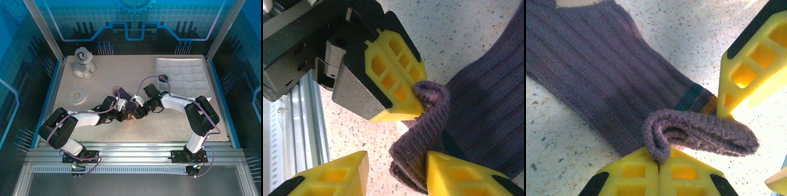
Q1. I need to center on the metal rail at (301, 134). Shift left or right?
(A) right
(B) left
A1. (B) left

Q2. What distance along the pointing axis separates the jaws from the metal rail at (301, 134)?
(A) 0.14 m
(B) 0.06 m
A2. (A) 0.14 m

